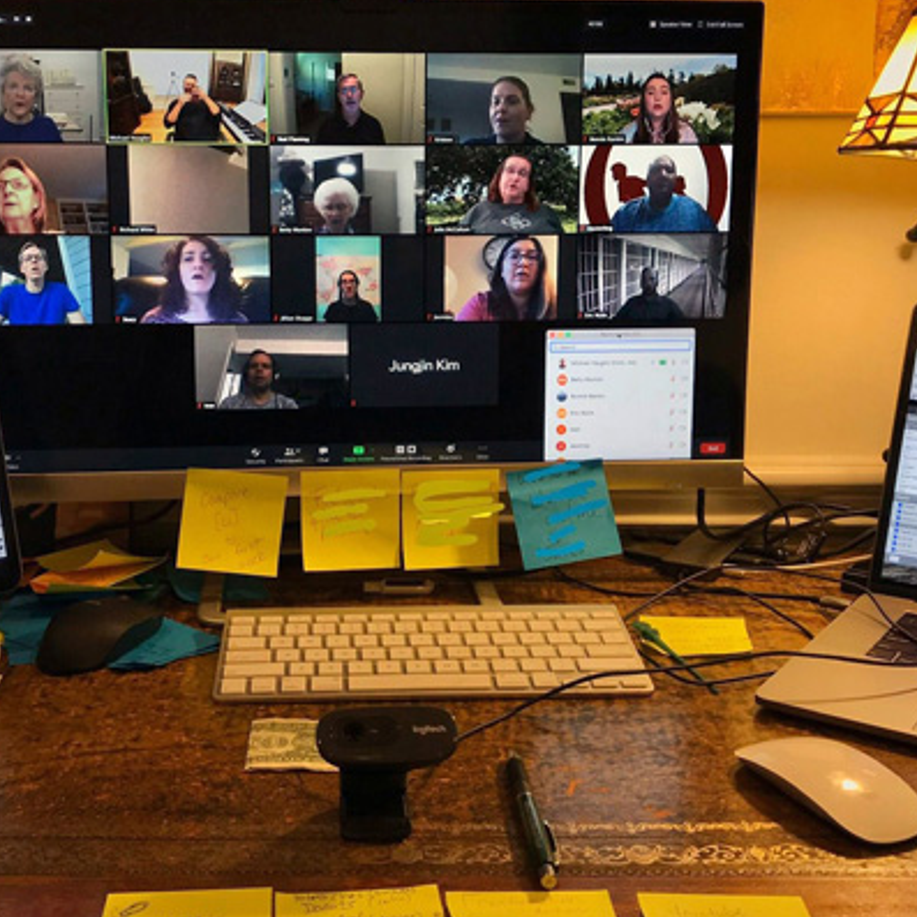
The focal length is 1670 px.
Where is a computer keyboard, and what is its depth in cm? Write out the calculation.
Position in the image: (428, 654)
Opposite edges: (220, 654), (636, 650)
Size in pixels = sqrt((636 - 220)^2 + (654 - 650)^2) = 416 px
Physical size ≈ 24.6 cm
Distance = focal length * physical size / size in pixels = 1670 * 24.6 / 416 = 98.8 cm
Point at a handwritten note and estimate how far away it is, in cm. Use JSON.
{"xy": [541, 915], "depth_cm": 74.5}
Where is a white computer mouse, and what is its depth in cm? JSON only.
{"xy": [841, 786], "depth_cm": 82.9}
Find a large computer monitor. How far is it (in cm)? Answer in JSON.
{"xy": [340, 232], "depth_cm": 107.7}
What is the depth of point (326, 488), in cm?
110.2
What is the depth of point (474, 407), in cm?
110.9
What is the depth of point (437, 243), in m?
1.08
